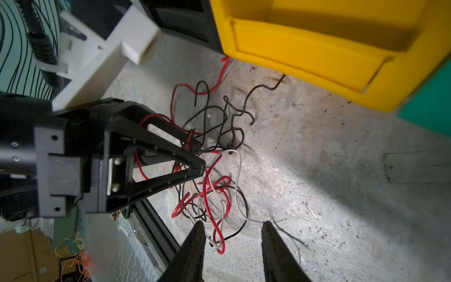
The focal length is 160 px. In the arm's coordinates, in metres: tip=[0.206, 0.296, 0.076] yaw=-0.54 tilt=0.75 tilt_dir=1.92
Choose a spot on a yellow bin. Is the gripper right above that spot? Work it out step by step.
Yellow bin: at (365, 48)
Spot straight below the gripper: (273, 194)
Offset right in the picture ≈ 0.062 m
Offset up in the picture ≈ 0.089 m
Picture right, in the arm's axes = (cos(yaw), sin(yaw)) = (cos(-0.54), sin(-0.54)) = (0.858, -0.514)
Picture up, in the arm's axes = (-sin(yaw), cos(yaw)) = (0.514, 0.858)
Move = offset right × picture right + offset up × picture up = 0.062 × (0.858, -0.514) + 0.089 × (0.514, 0.858) = (0.099, 0.044) m
Target = tip + move = (0.206, 0.296) + (0.099, 0.044) = (0.305, 0.340) m
Distance to move = √(0.099² + 0.044²) = 0.108 m
Lined up (within 0.02 m)? 0.108 ≥ 0.02, so no
